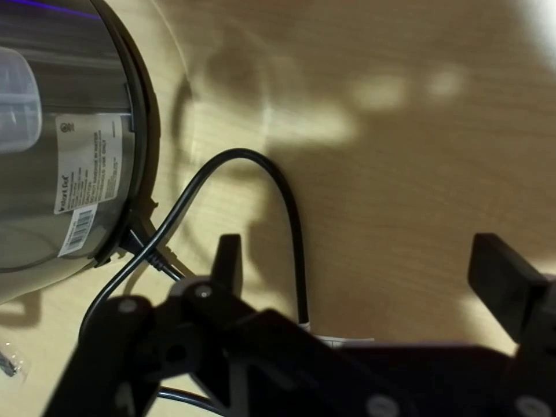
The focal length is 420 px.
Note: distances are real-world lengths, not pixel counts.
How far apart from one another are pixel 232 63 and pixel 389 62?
4.45 inches

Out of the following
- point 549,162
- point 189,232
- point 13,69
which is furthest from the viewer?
point 189,232

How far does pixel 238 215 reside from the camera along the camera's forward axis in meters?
0.334

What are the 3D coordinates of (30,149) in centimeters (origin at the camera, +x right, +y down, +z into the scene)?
(-12.8, -3.0, 22.1)

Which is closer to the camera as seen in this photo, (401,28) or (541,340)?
(541,340)

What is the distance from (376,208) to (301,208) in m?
0.055

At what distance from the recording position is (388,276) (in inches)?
11.89

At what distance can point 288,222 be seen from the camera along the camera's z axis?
1.054 feet

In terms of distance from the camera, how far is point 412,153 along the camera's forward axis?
0.922 feet

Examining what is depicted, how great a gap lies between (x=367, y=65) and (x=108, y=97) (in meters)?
0.171

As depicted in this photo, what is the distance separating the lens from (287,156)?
1.023ft

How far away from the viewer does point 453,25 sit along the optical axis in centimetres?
25.9

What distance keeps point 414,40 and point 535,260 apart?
0.520ft

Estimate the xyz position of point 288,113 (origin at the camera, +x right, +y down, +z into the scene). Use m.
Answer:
(0.008, -0.068, 0.306)

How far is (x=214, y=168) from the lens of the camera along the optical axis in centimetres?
32.9

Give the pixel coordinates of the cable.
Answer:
(298, 244)

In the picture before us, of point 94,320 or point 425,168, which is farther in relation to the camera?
point 425,168

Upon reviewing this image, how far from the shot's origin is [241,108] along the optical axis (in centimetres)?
31.8
